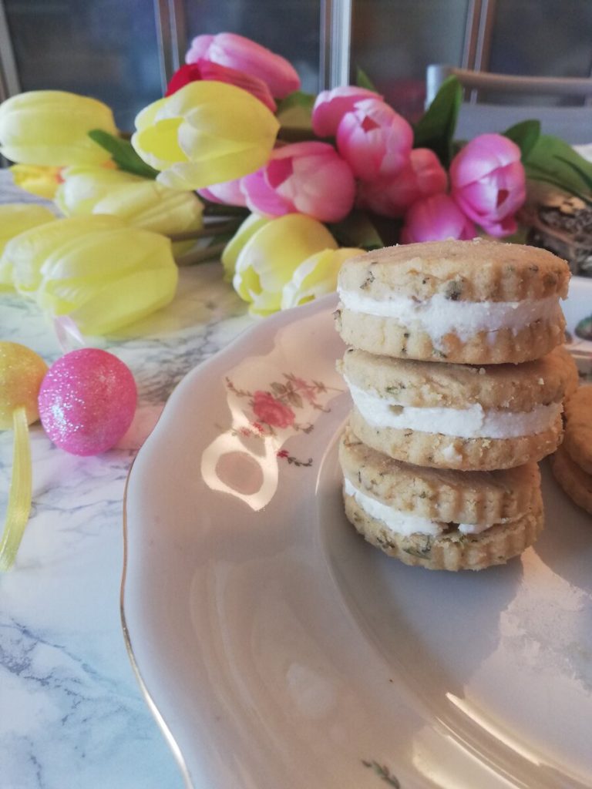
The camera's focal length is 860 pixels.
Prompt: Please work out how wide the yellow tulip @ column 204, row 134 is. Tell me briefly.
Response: 3.6cm

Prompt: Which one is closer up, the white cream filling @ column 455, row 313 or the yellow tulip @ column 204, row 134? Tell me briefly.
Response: The white cream filling, it seems.

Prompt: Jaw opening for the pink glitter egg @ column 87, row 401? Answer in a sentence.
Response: I'd put it at 2.9cm.

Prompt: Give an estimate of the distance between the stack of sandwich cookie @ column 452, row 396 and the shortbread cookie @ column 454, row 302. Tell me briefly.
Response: Straight line: 2.2cm.

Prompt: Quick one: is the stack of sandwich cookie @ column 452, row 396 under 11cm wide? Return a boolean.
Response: True

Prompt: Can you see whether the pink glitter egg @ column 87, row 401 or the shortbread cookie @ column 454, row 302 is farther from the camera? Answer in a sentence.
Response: The pink glitter egg is more distant.

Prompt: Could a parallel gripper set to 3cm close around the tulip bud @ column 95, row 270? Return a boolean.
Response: False

